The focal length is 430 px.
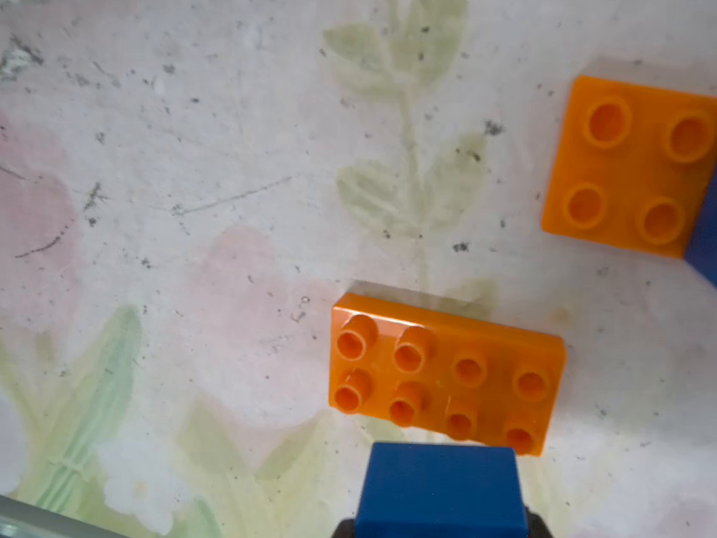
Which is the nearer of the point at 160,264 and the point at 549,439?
the point at 549,439

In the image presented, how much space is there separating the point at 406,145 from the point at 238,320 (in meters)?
0.075

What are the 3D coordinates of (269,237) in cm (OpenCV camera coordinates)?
(-2.4, -0.8, 13.3)

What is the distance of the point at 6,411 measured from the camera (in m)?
0.197

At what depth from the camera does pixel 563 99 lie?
0.096 m

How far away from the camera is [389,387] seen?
0.121 metres

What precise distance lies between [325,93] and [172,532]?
6.84 inches

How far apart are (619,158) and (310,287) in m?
0.088

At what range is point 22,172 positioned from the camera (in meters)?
0.157

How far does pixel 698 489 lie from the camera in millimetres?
107

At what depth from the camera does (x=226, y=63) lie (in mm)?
123

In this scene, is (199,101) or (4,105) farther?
(4,105)

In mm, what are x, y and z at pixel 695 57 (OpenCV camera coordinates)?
(73, -43, 84)

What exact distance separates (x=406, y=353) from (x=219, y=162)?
0.072 meters

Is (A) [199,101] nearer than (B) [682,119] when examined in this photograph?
No

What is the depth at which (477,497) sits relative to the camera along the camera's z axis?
8.0cm

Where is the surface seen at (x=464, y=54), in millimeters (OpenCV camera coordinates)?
(26, -47, 101)

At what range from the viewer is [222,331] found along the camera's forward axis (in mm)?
149

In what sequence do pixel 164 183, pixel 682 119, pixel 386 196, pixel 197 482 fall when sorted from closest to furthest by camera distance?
pixel 682 119 < pixel 386 196 < pixel 164 183 < pixel 197 482

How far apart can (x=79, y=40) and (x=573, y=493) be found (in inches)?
7.36

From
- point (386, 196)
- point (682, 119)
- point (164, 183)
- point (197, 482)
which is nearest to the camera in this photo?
point (682, 119)

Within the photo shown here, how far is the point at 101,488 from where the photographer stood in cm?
19.4

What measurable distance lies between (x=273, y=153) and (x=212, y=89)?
0.022 m
